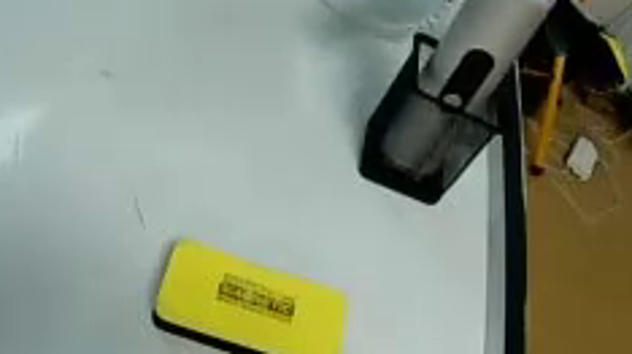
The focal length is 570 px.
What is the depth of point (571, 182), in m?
1.951
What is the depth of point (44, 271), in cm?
30.2
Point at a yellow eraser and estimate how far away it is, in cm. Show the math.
Pixel: (233, 304)
Endpoints: (162, 279), (341, 339)
Apparent size = sqrt((341 - 162)^2 + (339 - 279)^2) = 189 px
Physical size: about 11.0 cm
Depth = focal length * physical size / apparent size = 570 * 11.0 / 189 = 33.2 cm
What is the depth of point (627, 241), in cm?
190.6
